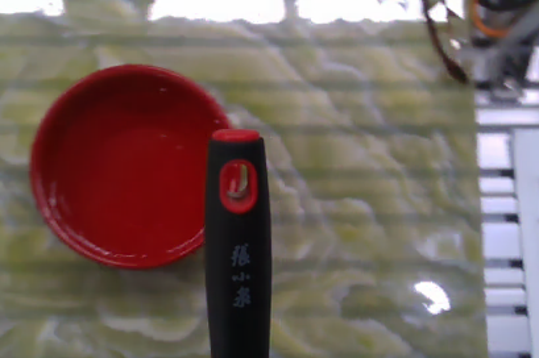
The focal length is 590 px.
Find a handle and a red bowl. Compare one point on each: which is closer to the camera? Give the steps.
Handle: pixel (237, 217), depth ≈ 14.1 cm
Red bowl: pixel (129, 125), depth ≈ 51.4 cm
Compare the depths: 14.1 < 51.4
Answer: handle
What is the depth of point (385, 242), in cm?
51.0
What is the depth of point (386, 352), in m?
0.497
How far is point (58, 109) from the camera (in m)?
0.471
